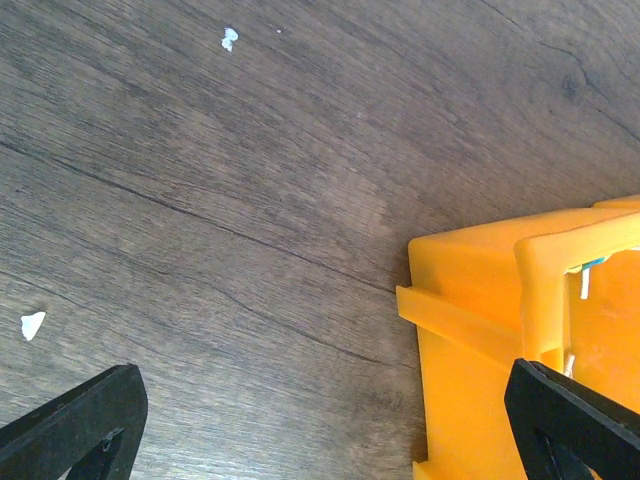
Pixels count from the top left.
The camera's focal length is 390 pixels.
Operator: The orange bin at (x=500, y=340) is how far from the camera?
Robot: 11.9 centimetres.
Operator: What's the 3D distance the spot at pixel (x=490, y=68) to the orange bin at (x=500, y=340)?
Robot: 13.7 centimetres.
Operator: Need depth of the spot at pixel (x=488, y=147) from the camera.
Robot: 19.3 centimetres.
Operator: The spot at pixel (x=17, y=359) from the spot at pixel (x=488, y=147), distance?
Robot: 21.4 centimetres.
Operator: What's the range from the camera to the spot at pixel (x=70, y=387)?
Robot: 13.9 centimetres.
